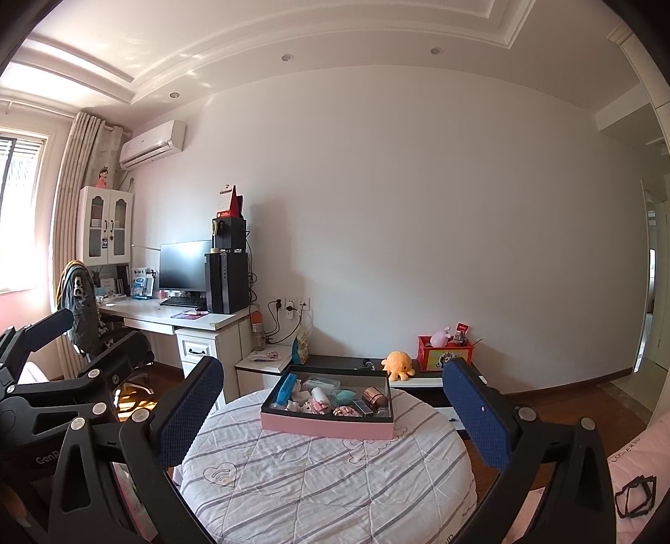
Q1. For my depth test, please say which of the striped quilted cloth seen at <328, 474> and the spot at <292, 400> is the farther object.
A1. spot at <292, 400>

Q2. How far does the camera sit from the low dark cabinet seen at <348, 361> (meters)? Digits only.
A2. 1.61

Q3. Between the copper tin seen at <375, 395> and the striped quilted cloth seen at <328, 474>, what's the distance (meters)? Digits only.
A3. 0.25

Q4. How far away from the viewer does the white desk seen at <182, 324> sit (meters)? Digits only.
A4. 1.28

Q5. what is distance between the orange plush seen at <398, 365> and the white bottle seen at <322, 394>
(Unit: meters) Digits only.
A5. 0.92

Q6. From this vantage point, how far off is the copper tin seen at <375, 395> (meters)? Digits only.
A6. 0.57

